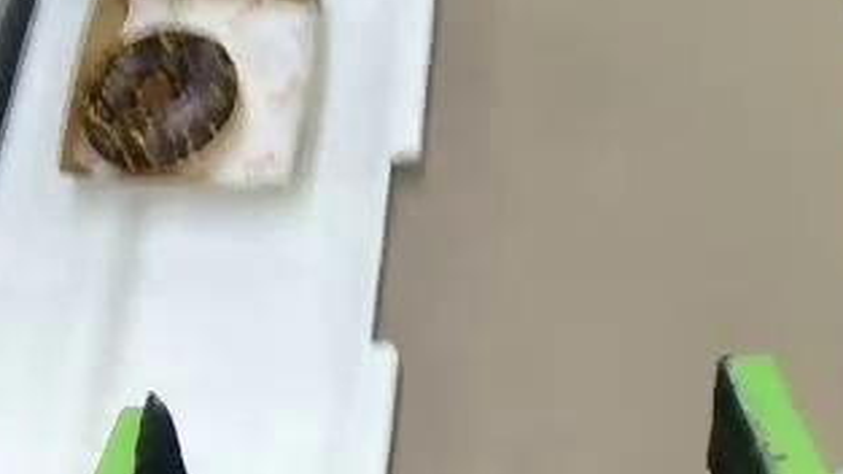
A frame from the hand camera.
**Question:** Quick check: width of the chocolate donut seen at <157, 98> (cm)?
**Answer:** 9.3cm

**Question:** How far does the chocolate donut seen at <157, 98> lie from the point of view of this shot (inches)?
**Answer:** 21.2in

